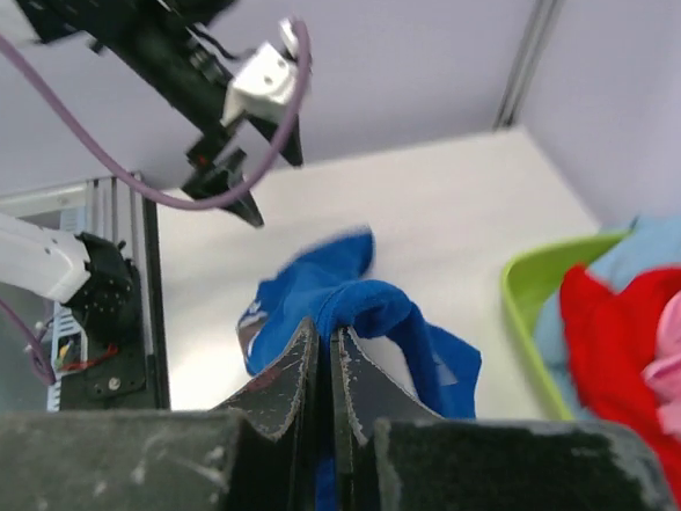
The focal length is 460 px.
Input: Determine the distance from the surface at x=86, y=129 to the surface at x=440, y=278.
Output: 23.6 in
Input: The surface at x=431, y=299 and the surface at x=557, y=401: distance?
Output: 8.6 in
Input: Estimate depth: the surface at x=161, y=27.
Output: 13.7 in
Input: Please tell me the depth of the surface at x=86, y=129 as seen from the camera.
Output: 28.1 in
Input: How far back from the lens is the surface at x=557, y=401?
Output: 19.4 in
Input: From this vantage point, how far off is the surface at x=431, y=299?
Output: 25.8 in
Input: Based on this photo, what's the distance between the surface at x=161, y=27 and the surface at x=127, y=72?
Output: 14.8 in
